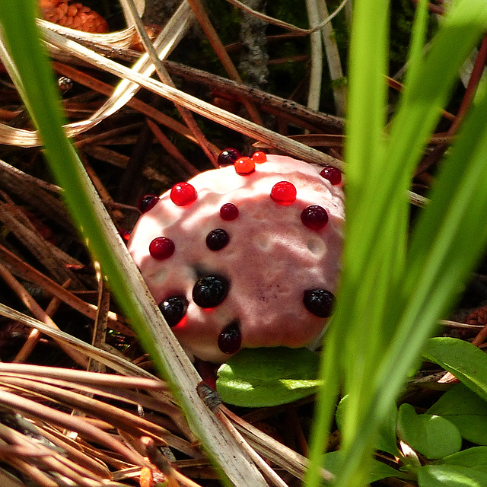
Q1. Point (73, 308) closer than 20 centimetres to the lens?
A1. Yes

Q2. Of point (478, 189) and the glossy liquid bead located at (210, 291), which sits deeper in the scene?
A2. glossy liquid bead located at (210, 291)

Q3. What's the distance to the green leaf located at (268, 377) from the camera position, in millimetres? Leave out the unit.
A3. 105

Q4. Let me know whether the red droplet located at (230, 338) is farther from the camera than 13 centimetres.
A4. No

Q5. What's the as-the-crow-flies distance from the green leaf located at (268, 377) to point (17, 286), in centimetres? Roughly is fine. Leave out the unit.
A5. 4

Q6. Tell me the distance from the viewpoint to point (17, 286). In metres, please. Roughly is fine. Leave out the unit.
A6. 0.12

